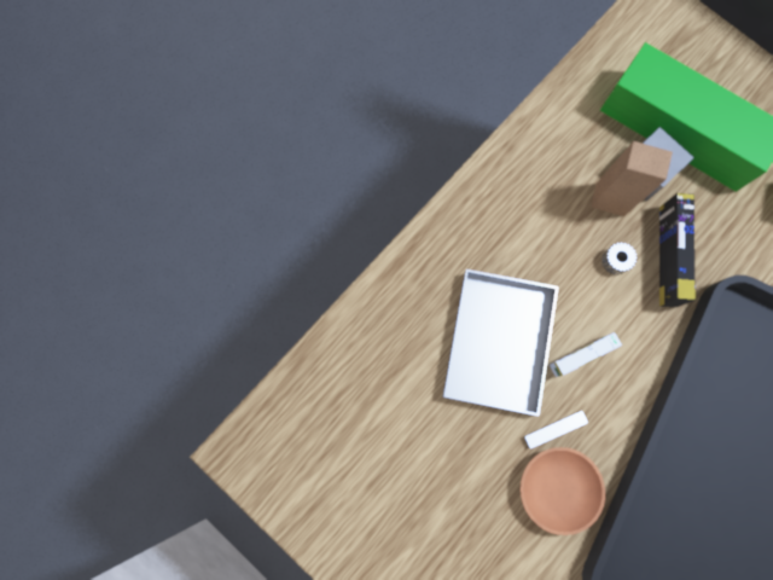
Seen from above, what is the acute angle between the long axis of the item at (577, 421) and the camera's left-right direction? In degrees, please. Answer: 23 deg
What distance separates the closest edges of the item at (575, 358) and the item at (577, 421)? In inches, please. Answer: 1.6 inches
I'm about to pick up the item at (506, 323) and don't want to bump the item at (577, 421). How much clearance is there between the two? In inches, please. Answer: 0.6 inches
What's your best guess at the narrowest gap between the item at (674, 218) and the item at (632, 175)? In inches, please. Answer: 1.4 inches
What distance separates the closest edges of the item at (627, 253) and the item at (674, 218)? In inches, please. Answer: 1.3 inches
